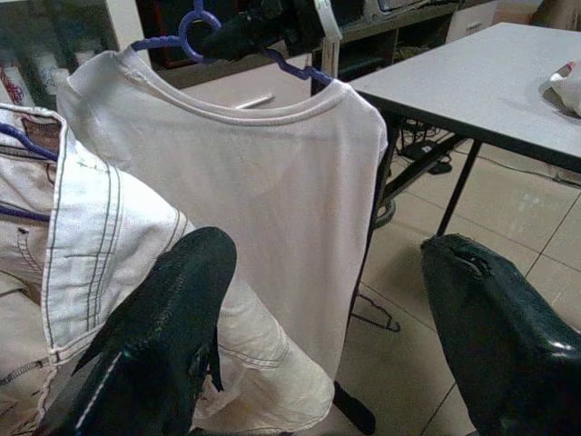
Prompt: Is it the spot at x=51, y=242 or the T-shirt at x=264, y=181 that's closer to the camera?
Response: spot at x=51, y=242

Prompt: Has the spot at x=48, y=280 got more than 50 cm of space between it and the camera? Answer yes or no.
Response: no

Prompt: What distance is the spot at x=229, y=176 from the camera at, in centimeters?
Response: 41.7

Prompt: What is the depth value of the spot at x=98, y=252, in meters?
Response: 0.200

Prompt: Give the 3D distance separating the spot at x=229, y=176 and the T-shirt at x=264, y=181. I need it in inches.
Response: 1.6

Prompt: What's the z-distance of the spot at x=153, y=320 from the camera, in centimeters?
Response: 6.3

